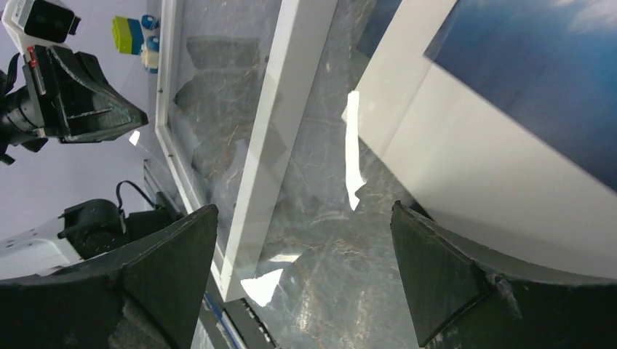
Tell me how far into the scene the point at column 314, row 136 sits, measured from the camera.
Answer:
205 millimeters
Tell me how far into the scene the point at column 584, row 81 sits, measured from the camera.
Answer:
93 millimeters
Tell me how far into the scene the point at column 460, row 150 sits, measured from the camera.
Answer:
125 millimeters
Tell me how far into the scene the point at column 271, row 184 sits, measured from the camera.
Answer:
238 millimeters
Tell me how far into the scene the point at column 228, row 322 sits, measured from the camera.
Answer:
363 millimeters
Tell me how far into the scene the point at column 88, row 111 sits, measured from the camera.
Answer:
334 millimeters
